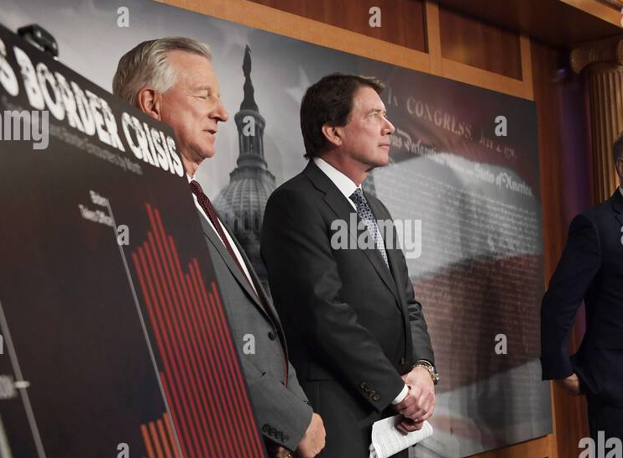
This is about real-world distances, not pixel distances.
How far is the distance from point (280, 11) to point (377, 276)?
1136 mm

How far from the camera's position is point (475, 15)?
4508mm

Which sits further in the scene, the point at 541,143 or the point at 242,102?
the point at 541,143

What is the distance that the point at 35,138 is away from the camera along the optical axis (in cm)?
111

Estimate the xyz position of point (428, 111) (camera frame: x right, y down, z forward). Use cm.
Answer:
(48, -49, 402)

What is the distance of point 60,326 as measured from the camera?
1.06 metres

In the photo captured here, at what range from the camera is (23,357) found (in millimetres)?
983

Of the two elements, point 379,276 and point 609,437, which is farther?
point 609,437

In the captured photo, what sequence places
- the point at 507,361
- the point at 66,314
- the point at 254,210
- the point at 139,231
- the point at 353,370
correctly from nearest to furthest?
the point at 66,314
the point at 139,231
the point at 353,370
the point at 254,210
the point at 507,361

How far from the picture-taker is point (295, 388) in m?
2.36

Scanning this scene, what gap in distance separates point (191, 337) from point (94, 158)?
312 mm

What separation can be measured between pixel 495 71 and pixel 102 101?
11.6 feet

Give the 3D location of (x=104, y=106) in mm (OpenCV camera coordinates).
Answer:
(-277, -164, 1333)

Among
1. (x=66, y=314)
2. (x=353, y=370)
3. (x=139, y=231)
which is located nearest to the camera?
(x=66, y=314)

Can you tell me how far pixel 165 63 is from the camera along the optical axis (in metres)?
2.34

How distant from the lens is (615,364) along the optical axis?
3.66 metres

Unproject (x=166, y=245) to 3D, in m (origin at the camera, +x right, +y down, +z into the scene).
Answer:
(-0.21, 0.02, 1.41)

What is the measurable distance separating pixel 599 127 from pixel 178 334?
409cm

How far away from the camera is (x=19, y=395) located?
962 mm

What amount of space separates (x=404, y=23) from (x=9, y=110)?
124 inches

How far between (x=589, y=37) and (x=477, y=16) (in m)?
0.84

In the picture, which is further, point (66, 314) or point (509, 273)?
point (509, 273)

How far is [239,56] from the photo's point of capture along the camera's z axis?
3.17m
